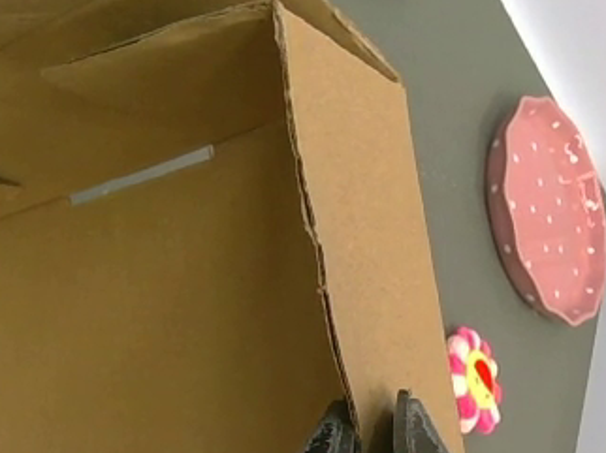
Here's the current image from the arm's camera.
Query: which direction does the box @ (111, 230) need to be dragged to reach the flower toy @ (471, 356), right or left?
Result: right
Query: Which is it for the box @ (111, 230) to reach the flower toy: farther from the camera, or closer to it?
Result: farther
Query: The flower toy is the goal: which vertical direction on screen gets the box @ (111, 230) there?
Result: down
